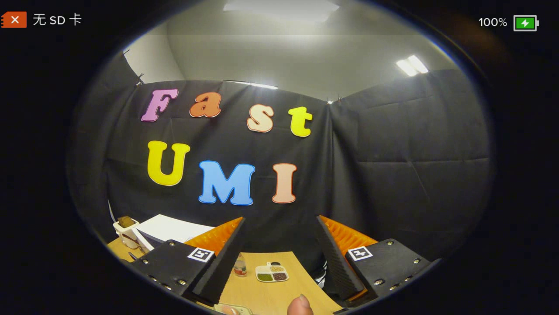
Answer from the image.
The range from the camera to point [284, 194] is 80.2 cm.
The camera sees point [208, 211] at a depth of 64.5 cm.
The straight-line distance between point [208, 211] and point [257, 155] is 45.7 cm.
